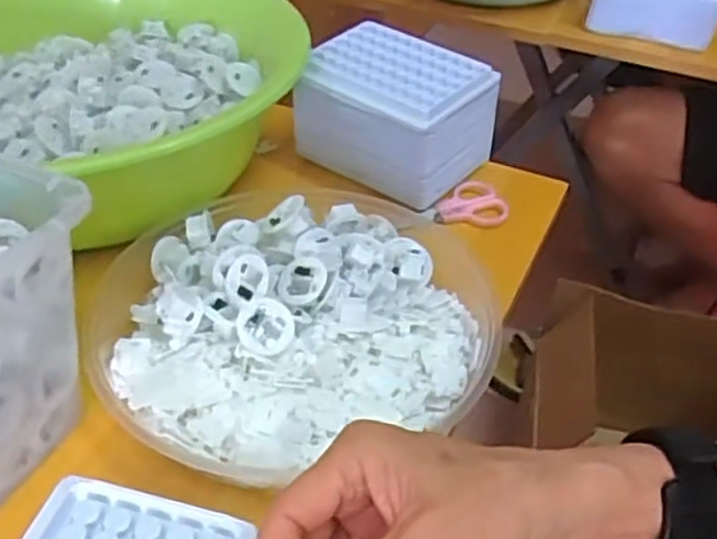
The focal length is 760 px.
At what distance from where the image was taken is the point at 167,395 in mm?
405

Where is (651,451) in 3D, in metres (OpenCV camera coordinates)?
(0.115, 0.072, 0.299)

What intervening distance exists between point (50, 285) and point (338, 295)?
164mm

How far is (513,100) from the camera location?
167.4 cm

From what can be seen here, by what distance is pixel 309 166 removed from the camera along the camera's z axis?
0.624 meters

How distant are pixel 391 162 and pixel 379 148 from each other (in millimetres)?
13

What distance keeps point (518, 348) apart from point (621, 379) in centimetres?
16.3

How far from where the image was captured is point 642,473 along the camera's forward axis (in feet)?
0.945

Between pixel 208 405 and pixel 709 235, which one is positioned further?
pixel 709 235

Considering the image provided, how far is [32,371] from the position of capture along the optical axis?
37.0 centimetres

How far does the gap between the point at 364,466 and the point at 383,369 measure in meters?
0.163

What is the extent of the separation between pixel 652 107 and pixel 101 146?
0.617m

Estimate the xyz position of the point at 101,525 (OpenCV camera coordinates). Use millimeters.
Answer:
(-116, 116, 344)

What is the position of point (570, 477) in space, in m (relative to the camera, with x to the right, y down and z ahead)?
(0.078, 0.076, 0.278)

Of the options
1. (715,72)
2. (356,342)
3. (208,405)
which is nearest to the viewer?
(208,405)

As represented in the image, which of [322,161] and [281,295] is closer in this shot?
[281,295]

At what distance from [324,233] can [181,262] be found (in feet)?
0.305

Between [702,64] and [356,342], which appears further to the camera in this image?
[702,64]

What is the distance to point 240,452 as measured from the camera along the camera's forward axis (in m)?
0.382

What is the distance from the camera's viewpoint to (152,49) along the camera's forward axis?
0.630m

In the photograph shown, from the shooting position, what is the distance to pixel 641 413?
1.005 m

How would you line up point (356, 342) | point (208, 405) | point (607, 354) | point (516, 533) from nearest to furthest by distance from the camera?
point (516, 533) < point (208, 405) < point (356, 342) < point (607, 354)

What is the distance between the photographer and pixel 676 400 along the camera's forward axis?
95.3 centimetres
